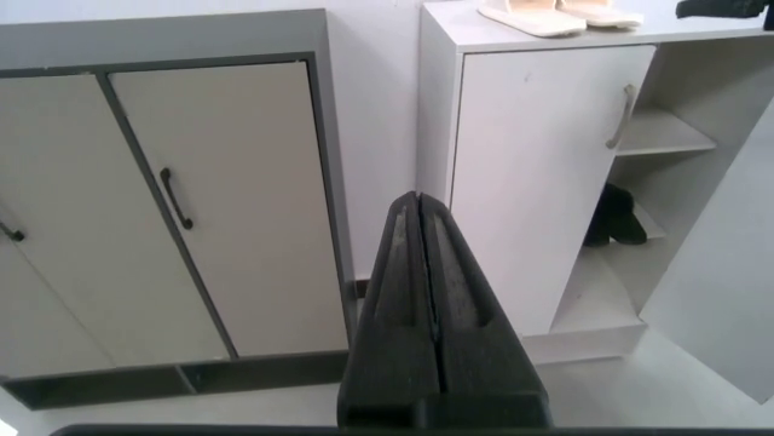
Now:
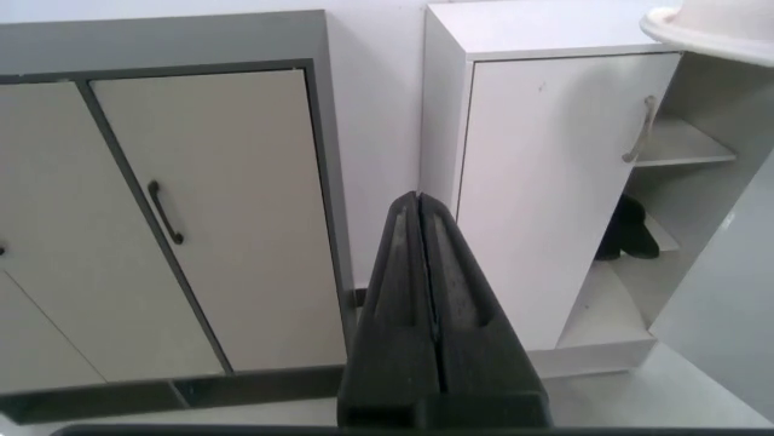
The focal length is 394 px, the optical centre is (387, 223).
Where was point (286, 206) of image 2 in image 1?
[289, 192]
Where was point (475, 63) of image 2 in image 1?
[465, 55]
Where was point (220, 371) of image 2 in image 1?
[226, 356]
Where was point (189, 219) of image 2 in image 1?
[198, 206]
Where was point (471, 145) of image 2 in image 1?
[462, 133]
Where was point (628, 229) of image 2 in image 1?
[617, 217]
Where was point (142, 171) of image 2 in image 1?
[155, 159]
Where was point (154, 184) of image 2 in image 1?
[166, 171]
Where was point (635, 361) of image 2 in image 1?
[627, 347]
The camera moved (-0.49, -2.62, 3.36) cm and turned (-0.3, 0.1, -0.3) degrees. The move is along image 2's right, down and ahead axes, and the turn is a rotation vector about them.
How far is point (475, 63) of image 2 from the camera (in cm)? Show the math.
Same point in image 1: (465, 55)
Lens distortion: small
Corrected for the turn = (465, 55) rotated by (0.3, -0.1, 0.3) degrees = (465, 53)
Parallax in x = 465 - 475 = -10 px
Pixels from centre = 465 - 387 = 78 px
Depth = (focal length * move right - pixels from centre * move ahead) / parallax = (394 * (-0.49) - 78 * 3.36) / (-10) = (-193.06 - 262.08) / (-10) = -455.14 / (-10) = 45.5 cm
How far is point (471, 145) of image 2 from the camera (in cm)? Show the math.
Same point in image 1: (462, 133)
Lens distortion: small
Corrected for the turn = (462, 133) rotated by (0.3, -0.1, 0.3) degrees = (462, 131)
Parallax in y = 131 - 145 = -14 px
Pixels from centre = 131 - 223 = -92 px
Depth = (focal length * move down - pixels from centre * move ahead) / parallax = (394 * (-2.62) - (-92) * 3.36) / (-14) = (-1032.28 - (-309.12)) / (-14) = -723.16 / (-14) = 51.7 cm
